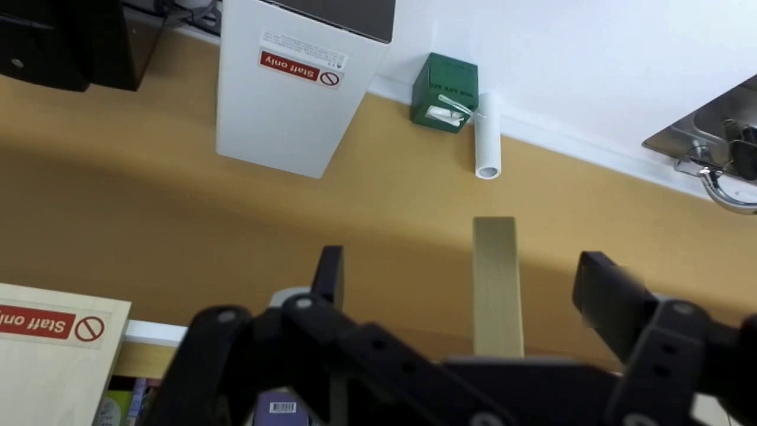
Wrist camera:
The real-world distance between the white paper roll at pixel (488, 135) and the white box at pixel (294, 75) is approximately 62.5 cm.
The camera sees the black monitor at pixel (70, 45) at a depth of 57.3 cm.
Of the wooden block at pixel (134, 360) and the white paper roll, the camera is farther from the white paper roll.
